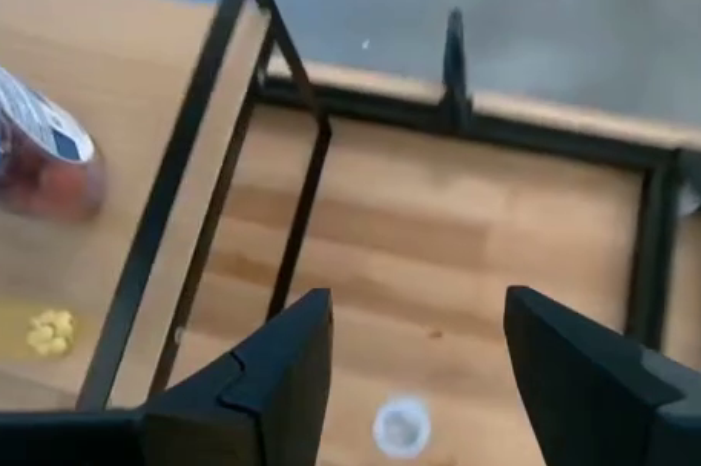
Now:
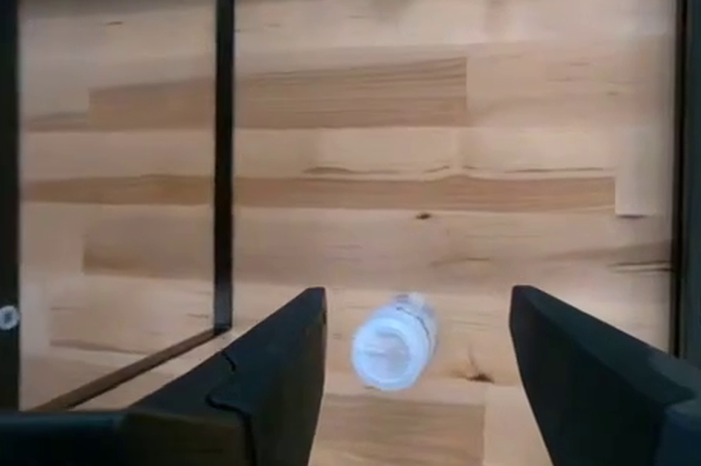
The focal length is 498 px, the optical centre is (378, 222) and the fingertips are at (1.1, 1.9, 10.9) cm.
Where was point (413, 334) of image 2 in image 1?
[419, 419]
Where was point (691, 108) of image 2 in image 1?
[637, 302]
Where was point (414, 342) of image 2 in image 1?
[420, 425]
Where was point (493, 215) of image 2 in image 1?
[487, 346]
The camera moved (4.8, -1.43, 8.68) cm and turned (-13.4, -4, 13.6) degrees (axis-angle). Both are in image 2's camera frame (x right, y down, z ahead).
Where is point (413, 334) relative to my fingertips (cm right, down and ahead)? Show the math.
Match in image 1: (419, 419)
Lens distortion: small
Without the rotation = (419, 419) rotated by (13.4, 4, -13.6) degrees = (480, 278)
Parallax in x = 480 - 413 = 67 px
Pixels from centre = 480 - 378 = 102 px
Depth = (focal length · move right - pixels from centre · move ahead) / parallax = (498 · 4.8 - 102 · 8.68) / 67 = (2390.4 - 885.36) / 67 = 1505.04 / 67 = 22.5 cm
Right of the camera = (x - centre x) · depth / focal length = (413 - 378) · 22.5 / 498 = 1.6 cm
Down from the camera = (y - centre y) · depth / focal length = (334 - 222) · 22.5 / 498 = 5.1 cm
Offset = (right, down, depth) - fingertips = (1.6, 5.1, 22.5) - (1.1, 1.9, 10.9) = (0.5, 3.2, 11.6) cm
Between the fingers? no
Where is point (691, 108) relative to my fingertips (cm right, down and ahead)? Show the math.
Match in image 1: (637, 302)
Lens distortion: small
Without the rotation = (637, 302) rotated by (13.4, 4, -13.6) degrees = (682, 116)
Parallax in x = 682 - 691 = -9 px, too small to triangulate
Depth ≈ 23.3 cm
Right of the camera ≈ 14.8 cm
Down from the camera ≈ -5.4 cm
Offset = (right, down, depth) - fingertips = (14.8, -5.4, 23.3) - (1.1, 1.9, 10.9) = (13.7, -7.3, 12.4) cm
Between the fingers? no
